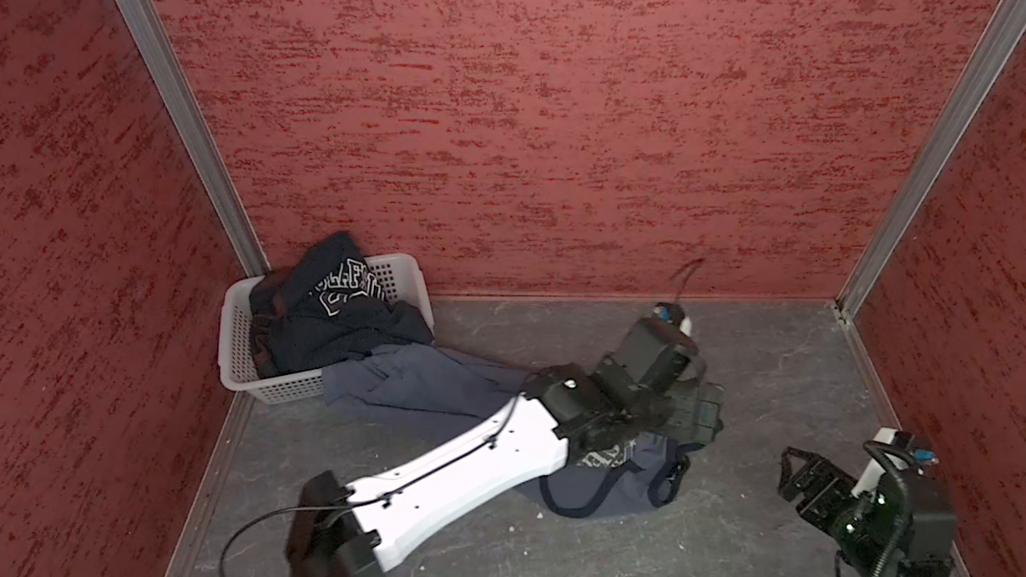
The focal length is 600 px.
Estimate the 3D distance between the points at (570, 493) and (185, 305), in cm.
69.1
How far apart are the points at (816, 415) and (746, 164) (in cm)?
45.3
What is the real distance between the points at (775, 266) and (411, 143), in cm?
74.1
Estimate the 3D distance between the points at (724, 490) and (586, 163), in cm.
59.0
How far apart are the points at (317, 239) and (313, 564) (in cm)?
80.0
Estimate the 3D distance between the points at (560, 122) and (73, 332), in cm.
73.2
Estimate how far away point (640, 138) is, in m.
0.99
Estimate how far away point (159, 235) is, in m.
0.91
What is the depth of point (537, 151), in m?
1.00
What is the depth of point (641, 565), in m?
0.89
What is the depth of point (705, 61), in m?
0.89
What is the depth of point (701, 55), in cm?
89.1
